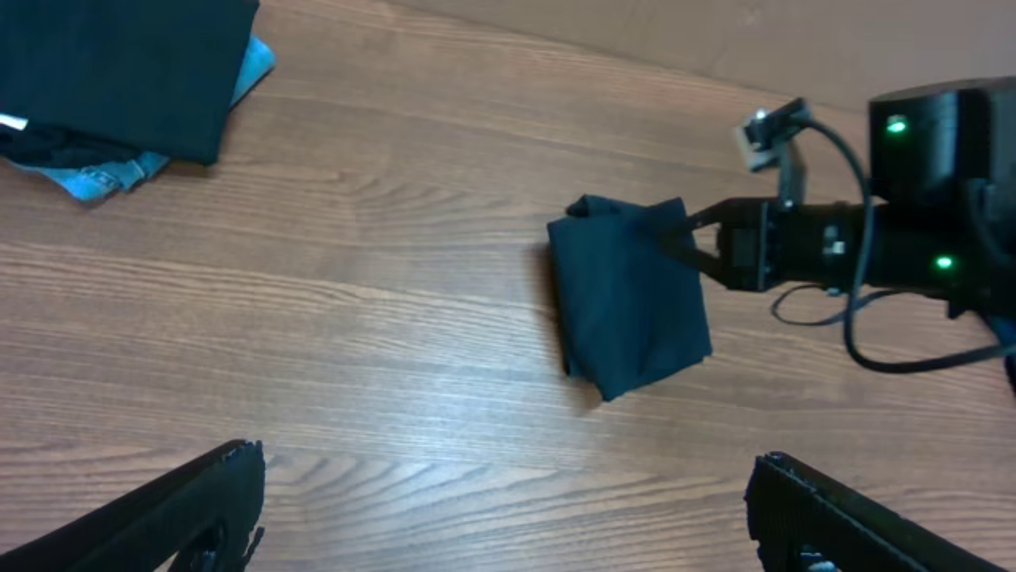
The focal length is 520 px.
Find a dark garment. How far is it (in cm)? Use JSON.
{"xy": [629, 291], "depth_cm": 51.9}
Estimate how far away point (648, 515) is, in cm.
49.6
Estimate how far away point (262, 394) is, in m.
0.450
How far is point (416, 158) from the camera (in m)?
0.570
